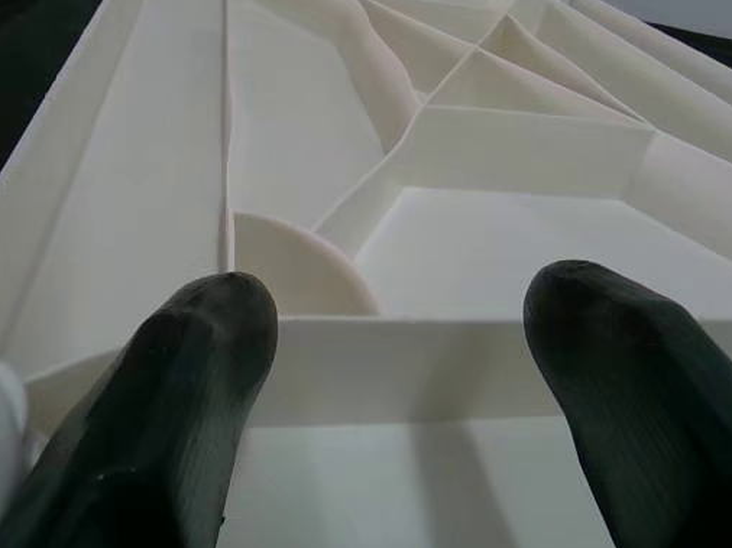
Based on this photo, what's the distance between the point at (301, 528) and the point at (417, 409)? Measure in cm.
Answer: 3.5 cm
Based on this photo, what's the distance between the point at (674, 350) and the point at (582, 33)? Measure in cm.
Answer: 33.7 cm
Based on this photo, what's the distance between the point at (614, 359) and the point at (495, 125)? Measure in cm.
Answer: 13.8 cm
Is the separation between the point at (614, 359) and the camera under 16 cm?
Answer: yes
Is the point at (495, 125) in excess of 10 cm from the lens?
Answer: yes
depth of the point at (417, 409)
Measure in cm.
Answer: 13.1 cm
